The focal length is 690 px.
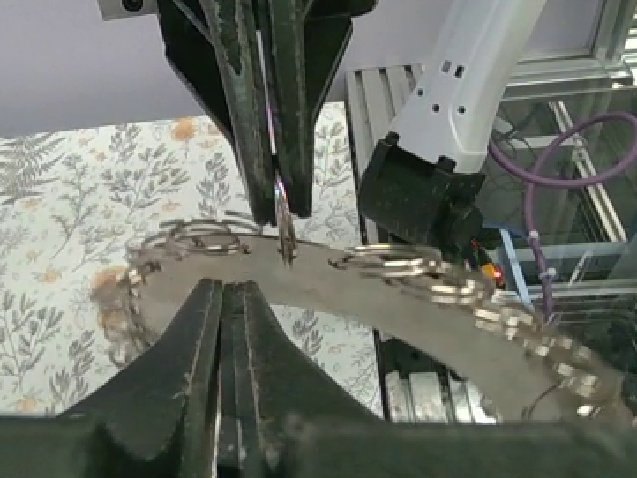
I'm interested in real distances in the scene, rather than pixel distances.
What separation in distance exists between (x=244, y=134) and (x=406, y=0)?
2.325 feet

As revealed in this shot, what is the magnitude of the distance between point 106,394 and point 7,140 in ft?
2.699

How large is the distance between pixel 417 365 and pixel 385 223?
123mm

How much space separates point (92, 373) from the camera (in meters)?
0.585

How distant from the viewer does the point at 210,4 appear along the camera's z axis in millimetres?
131

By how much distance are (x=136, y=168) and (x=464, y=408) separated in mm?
433

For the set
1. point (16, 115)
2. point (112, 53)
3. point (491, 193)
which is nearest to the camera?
point (491, 193)

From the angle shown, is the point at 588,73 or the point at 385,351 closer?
the point at 385,351

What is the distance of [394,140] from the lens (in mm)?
525

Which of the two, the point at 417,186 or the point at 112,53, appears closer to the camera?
the point at 417,186

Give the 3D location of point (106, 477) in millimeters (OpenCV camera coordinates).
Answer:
(-13, 14, 40)

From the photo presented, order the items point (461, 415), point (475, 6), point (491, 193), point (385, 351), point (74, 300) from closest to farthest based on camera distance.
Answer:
point (475, 6) → point (461, 415) → point (385, 351) → point (74, 300) → point (491, 193)

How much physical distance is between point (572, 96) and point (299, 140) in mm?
756

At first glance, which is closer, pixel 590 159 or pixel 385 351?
pixel 385 351

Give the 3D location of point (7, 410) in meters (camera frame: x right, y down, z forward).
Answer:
(-0.265, 0.147, 0.563)

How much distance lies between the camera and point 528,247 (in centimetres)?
65.0

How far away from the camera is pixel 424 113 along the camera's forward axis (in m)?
0.509

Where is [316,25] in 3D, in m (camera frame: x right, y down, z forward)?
(-0.001, -0.057, 0.181)

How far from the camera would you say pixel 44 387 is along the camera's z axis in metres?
0.577

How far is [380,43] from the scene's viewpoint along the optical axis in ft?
2.696

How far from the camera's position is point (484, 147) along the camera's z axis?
518 millimetres

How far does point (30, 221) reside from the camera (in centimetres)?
71.1
